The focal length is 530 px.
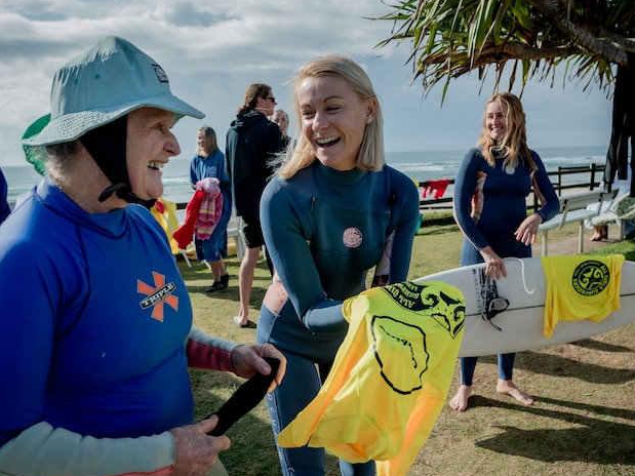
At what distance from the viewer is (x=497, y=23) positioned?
23.3ft

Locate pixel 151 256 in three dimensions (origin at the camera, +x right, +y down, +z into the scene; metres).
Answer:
(-0.45, 0.05, 1.40)

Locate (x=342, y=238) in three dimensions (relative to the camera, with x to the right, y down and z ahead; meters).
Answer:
(0.10, 0.00, 2.09)

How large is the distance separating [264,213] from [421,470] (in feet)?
6.74

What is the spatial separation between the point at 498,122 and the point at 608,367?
2.39 m

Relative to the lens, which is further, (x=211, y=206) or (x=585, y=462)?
(x=211, y=206)

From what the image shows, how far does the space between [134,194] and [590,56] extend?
10.7 m

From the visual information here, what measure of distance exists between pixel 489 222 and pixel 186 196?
4144cm

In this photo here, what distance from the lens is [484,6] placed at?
6941 mm

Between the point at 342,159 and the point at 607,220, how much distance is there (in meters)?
9.08

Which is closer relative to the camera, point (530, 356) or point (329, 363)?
point (329, 363)

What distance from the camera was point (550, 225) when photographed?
8.30 metres

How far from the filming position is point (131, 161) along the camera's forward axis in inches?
49.6

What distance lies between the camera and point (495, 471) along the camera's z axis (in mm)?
3126

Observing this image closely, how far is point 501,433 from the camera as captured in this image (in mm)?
3567

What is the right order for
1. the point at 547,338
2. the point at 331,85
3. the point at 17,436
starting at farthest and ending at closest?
the point at 547,338, the point at 331,85, the point at 17,436

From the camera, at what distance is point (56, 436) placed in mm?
1081

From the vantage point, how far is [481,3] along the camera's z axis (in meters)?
6.95

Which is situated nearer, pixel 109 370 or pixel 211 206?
pixel 109 370

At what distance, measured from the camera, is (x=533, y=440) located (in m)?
3.47

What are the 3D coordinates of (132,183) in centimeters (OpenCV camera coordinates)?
(-45, -13, 126)

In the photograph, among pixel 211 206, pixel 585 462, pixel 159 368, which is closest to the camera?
pixel 159 368

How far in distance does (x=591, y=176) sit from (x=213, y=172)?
13.8 meters
